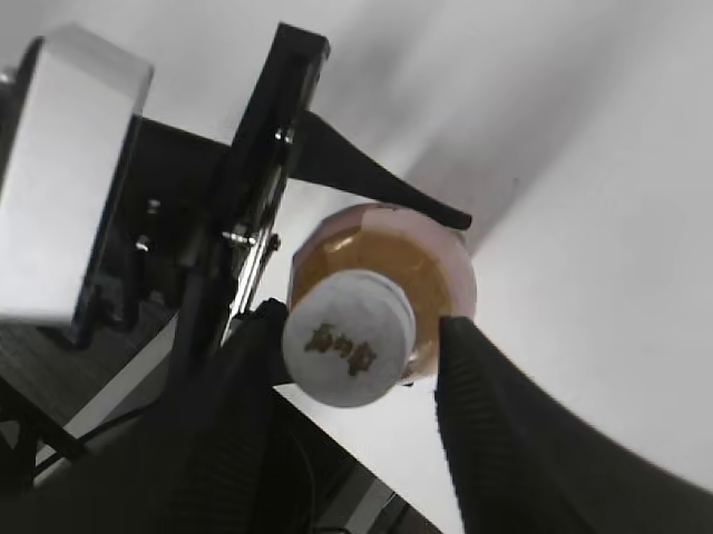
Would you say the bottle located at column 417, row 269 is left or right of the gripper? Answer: right
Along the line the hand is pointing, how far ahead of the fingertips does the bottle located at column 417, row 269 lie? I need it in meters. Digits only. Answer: 0.04
